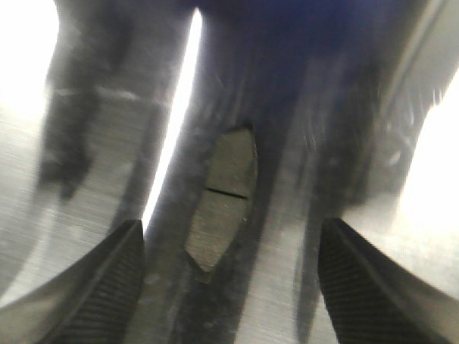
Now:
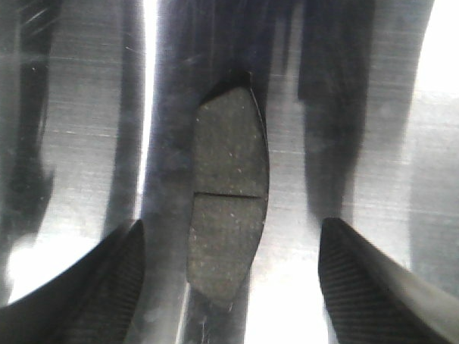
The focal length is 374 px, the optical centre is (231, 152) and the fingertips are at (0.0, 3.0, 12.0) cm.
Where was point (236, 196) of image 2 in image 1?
[231, 193]
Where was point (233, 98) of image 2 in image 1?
[242, 135]
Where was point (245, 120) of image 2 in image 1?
[245, 148]
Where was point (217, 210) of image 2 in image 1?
[216, 200]
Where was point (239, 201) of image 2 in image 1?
[232, 197]
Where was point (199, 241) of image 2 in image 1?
[200, 220]
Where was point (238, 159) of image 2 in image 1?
[237, 170]
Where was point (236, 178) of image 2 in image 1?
[233, 182]
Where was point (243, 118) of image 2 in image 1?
[245, 147]
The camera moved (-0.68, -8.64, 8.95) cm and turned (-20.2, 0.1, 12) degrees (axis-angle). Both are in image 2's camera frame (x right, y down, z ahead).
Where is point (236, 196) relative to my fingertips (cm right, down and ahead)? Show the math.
Match in image 1: (231, 193)
Lens distortion: small
With the camera's turn undone = (231, 193) rotated by (20.2, -0.1, -12) degrees = (225, 59)
Parallax in y = 59 − 196 = -137 px
Pixels from centre = 59 − 152 = -93 px
Depth = (focal length × move down − pixels from centre × move ahead) / parallax = (374 × (-8.64) − (-93) × 8.95) / (-137) = (-3231.36 − (-832.35)) / (-137) = -2399.01 / (-137) = 17.5 cm
Right of the camera = (x − centre x) × depth / focal length = (236 − 231) × 17.5 / 374 = 0.2 cm
Down from the camera = (y − centre y) × depth / focal length = (196 − 152) × 17.5 / 374 = 2.1 cm
From the fingertips = (right, down, depth) − fingertips = (0.2, 2.1, 17.5) − (0.0, 3.0, 12.0) = (0.2, -0.9, 5.5) cm
Between the fingers? no
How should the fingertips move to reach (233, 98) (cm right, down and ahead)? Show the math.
Match in image 1: (242, 135)
Lens distortion: small
With the camera's turn undone = (242, 135) rotated by (20.2, -0.1, -12) degrees = (223, -6)
Parallax in y = -6 − 98 = -104 px
Pixels from centre = -6 − 152 = -158 px
Depth = (focal length × move down − pixels from centre × move ahead) / parallax = (374 × (-8.64) − (-158) × 8.95) / (-104) = (-3231.36 − (-1414.1)) / (-104) = -1817.26 / (-104) = 17.5 cm
Right of the camera = (x − centre x) × depth / focal length = (233 − 231) × 17.5 / 374 = 0.1 cm
Down from the camera = (y − centre y) × depth / focal length = (98 − 152) × 17.5 / 374 = -2.5 cm
From the fingertips = (right, down, depth) − fingertips = (0.1, -2.5, 17.5) − (0.0, 3.0, 12.0) = (0.1, -5.5, 5.5) cm
Between the fingers? no
